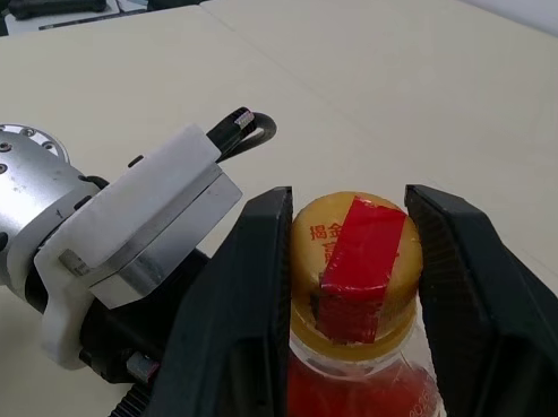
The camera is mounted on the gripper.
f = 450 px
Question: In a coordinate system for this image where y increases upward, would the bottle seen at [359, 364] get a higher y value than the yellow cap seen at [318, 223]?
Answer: no

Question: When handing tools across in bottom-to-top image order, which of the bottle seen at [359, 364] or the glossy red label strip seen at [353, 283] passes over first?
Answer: the bottle

